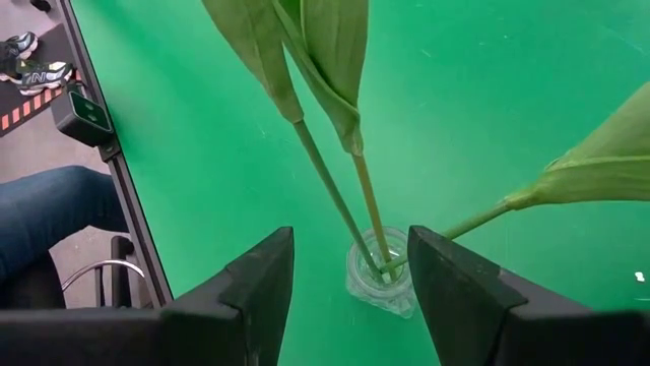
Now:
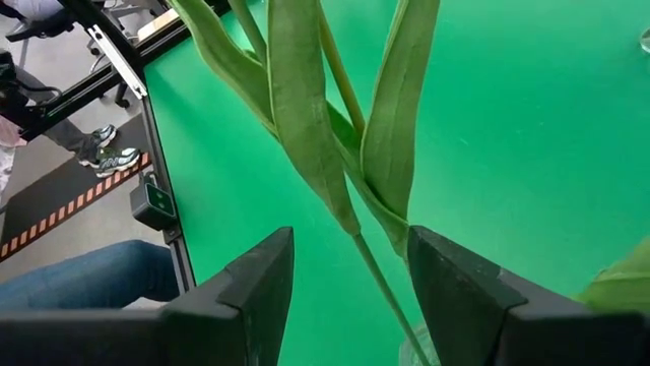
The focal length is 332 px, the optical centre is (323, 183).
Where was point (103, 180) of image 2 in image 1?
[30, 98]
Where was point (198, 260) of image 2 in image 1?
[141, 178]
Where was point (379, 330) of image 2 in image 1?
[330, 242]
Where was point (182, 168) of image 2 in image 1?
[115, 77]
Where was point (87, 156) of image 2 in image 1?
[5, 68]
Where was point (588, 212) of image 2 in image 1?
[538, 127]
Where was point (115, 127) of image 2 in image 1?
[36, 35]
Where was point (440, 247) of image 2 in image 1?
on the gripper
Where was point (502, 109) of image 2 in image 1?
[468, 17]
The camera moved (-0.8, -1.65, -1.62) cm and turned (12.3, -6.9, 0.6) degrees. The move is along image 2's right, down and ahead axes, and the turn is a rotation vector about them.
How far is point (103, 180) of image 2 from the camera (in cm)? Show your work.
In image 1: (30, 98)
Lens distortion: small
Corrected for the turn = (30, 98) rotated by (-12.3, 6.9, -0.6) degrees = (101, 178)
Disparity in x = 101 - 103 = -2 px, too small to triangulate
Depth ≈ 225.3 cm
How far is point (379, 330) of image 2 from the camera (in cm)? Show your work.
In image 1: (330, 242)
Lens distortion: small
Corrected for the turn = (330, 242) rotated by (-12.3, 6.9, -0.6) degrees = (373, 321)
Disparity in y = 321 - 330 = -9 px, too small to triangulate
Depth ≈ 29.5 cm
